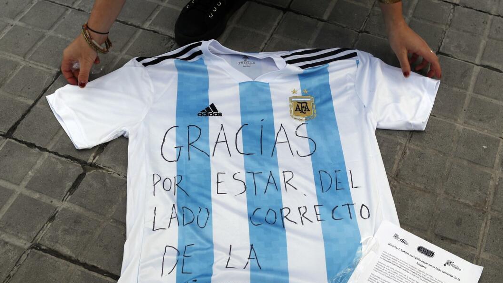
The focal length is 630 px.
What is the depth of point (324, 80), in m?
1.361
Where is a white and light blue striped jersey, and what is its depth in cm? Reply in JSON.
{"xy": [246, 174], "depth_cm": 127.2}
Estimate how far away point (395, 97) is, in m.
1.364
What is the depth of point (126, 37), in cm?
154.1
